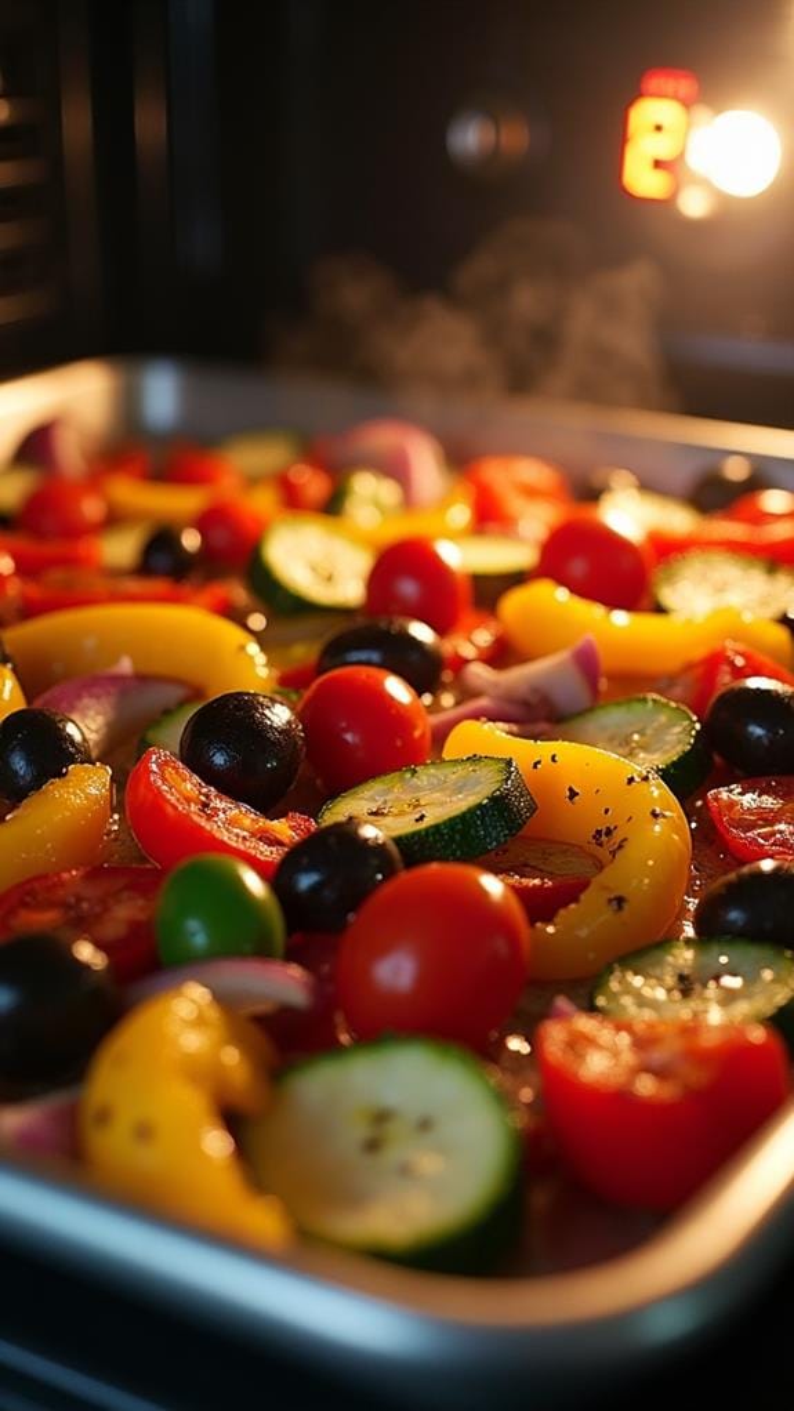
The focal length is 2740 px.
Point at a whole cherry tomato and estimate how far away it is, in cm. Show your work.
Location: (435, 956)
Endpoints: (340, 1004), (522, 910)
Apparent size = √((522 − 340)² + (1004 − 910)²) = 205 px
Actual size ≈ 3.5 cm
Depth = focal length × actual size / apparent size = 2740 × 3.5 / 205 = 46.8 cm
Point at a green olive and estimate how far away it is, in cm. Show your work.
Location: (217, 911)
Endpoints: (156, 910), (282, 914)
Apparent size = √((282 − 156)² + (914 − 910)²) = 126 px
Actual size ≈ 2.2 cm
Depth = focal length × actual size / apparent size = 2740 × 2.2 / 126 = 47.8 cm
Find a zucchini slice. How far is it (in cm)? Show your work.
Location: (391, 1153)
Endpoints: (250, 1123), (512, 1193)
Apparent size = √((512 − 250)² + (1193 − 1123)²) = 271 px
Actual size ≈ 4.4 cm
Depth = focal length × actual size / apparent size = 2740 × 4.4 / 271 = 44.5 cm
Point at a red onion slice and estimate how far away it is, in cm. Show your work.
Location: (236, 983)
Endpoints: (129, 985), (314, 985)
Apparent size = 314 − 129 = 185 px
Actual size ≈ 3.2 cm
Depth = focal length × actual size / apparent size = 2740 × 3.2 / 185 = 47.4 cm
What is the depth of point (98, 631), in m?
0.661
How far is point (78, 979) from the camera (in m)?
0.464
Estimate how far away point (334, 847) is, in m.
0.508
